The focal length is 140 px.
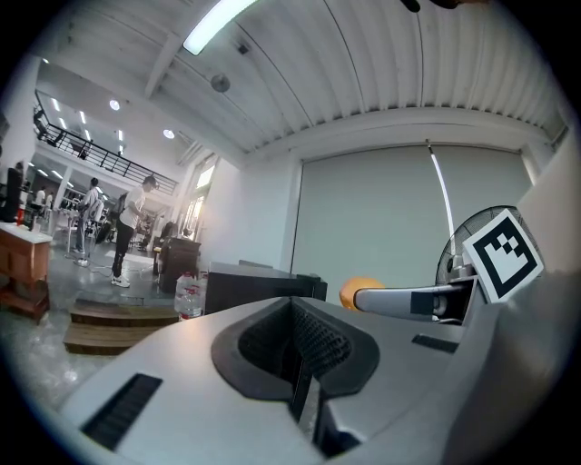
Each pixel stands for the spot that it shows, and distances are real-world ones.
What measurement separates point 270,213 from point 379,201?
4.536ft

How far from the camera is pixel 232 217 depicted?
2323 mm

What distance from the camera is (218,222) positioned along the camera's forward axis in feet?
8.42

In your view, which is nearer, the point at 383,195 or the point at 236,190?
the point at 383,195

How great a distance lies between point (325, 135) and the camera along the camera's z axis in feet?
5.44

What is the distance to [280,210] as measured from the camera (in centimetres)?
179.0

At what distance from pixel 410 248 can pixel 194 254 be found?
304.0 cm

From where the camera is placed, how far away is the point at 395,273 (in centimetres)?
118.0

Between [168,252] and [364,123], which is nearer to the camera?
[364,123]

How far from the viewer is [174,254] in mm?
1776

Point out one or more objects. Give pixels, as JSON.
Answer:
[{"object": "fruit", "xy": [352, 291]}]

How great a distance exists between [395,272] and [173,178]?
7347 millimetres

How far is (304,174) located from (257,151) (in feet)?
3.47

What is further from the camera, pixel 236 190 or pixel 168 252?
pixel 236 190

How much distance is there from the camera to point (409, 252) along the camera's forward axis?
1.15 m

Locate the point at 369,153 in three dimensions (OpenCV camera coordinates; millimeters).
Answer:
(1073, -1066, 1581)

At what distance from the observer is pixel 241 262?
1913 mm

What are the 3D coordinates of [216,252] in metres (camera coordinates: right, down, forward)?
(-1.386, 0.381, 2.380)
